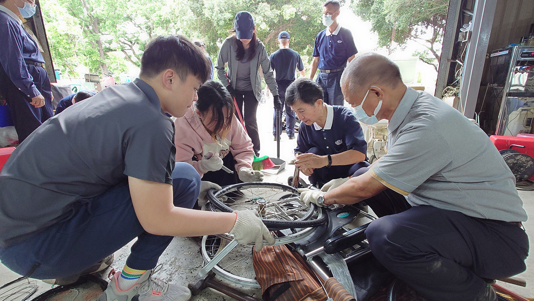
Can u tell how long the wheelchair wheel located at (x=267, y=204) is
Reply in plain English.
Looks like 0.568 m.
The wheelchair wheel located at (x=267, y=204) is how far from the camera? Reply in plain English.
The wheelchair wheel located at (x=267, y=204) sits about 1.399 m away.
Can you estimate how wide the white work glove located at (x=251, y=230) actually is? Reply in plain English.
0.097 m or so.
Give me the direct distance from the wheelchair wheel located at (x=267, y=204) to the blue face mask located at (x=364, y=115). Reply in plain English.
I'd say 0.592 m.
